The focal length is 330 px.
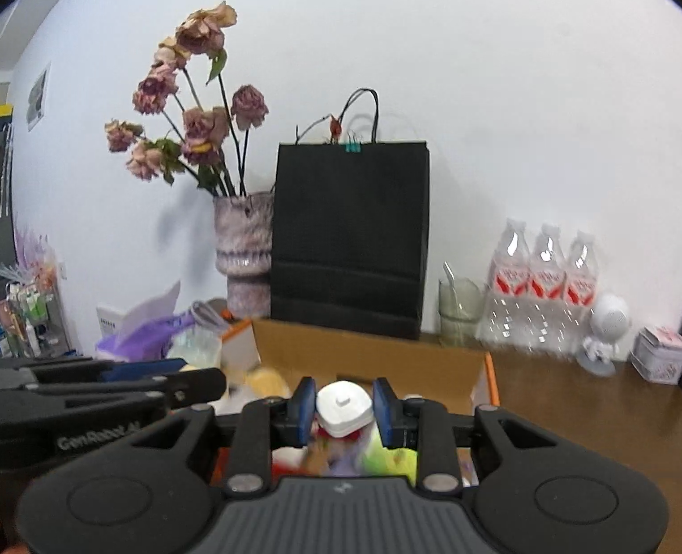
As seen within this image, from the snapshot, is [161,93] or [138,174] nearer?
[161,93]

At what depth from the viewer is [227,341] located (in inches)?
16.20

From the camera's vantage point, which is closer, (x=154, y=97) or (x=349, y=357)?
(x=349, y=357)

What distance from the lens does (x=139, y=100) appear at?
47.2 centimetres

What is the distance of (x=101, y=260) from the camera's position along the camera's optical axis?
99.5 cm

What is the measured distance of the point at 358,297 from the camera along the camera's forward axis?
526 millimetres

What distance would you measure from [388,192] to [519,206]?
234 mm

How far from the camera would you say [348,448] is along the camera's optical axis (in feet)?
0.966

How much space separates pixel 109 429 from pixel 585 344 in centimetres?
64.3

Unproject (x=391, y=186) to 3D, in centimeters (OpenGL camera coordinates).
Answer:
(7.3, 13.4, -47.2)

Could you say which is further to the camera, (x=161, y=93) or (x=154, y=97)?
(x=154, y=97)

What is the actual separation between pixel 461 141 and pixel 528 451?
55.4 cm

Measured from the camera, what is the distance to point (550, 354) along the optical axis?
19.64 inches

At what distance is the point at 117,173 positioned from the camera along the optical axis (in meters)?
0.863

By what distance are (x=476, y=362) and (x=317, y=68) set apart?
590 millimetres

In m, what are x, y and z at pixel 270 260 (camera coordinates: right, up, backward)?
(-0.132, 0.031, -0.615)

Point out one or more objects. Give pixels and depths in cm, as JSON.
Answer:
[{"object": "brown table", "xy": [581, 414], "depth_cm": 33.6}, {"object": "white cap", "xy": [344, 408], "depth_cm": 12.9}, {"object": "little white figurine", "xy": [605, 337], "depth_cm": 42.7}]

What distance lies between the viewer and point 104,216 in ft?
3.068
